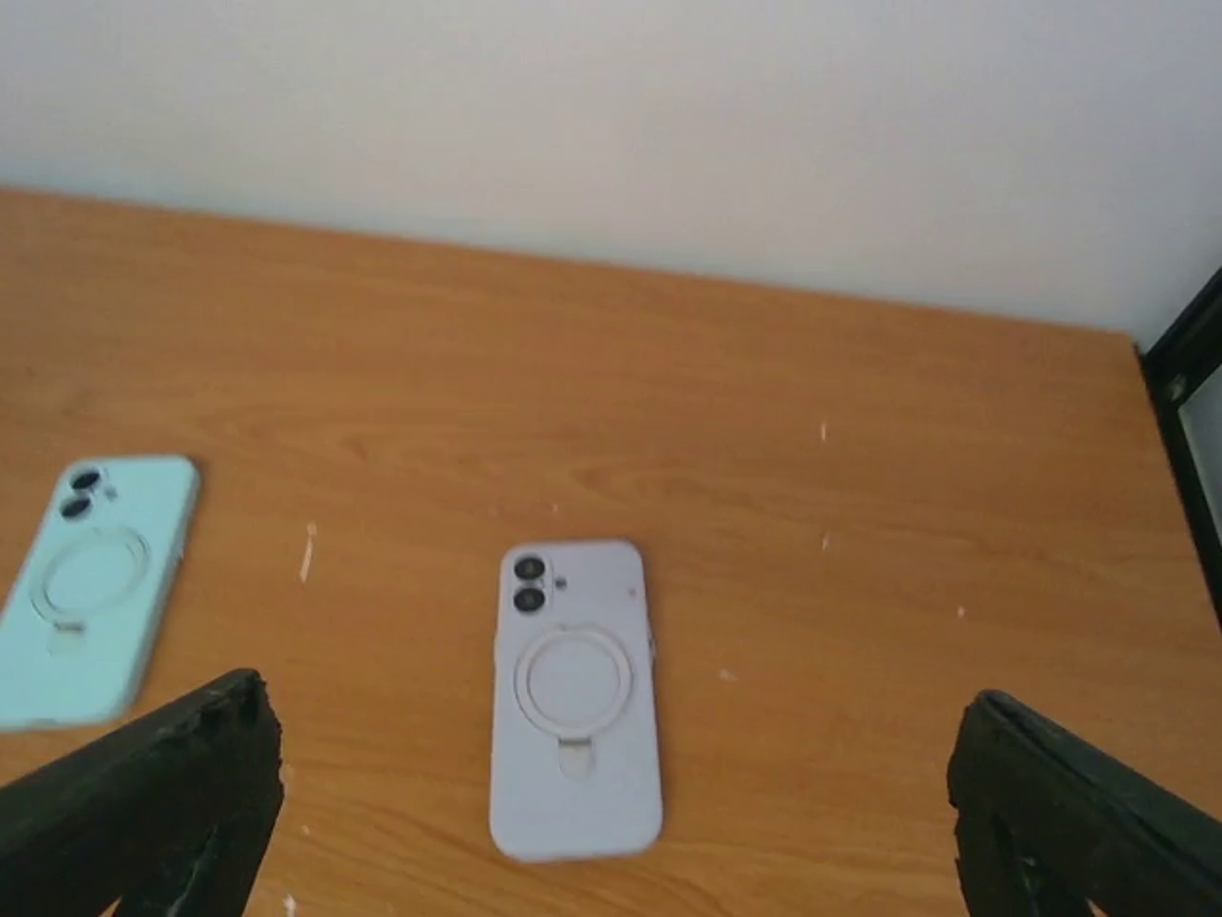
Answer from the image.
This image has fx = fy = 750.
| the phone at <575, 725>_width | 75 mm |
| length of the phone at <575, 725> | 151 mm |
